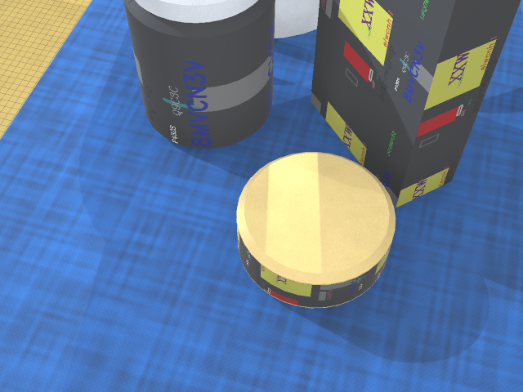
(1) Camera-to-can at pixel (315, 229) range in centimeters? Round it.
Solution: 36 centimetres
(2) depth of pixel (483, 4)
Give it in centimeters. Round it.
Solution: 30 centimetres
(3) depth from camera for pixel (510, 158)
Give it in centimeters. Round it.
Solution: 44 centimetres
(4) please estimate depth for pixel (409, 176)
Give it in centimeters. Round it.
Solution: 39 centimetres
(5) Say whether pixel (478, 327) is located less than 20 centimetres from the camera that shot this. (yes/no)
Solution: no
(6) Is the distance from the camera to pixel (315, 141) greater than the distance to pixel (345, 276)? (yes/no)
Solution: yes
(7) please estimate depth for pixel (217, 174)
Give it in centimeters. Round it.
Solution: 43 centimetres
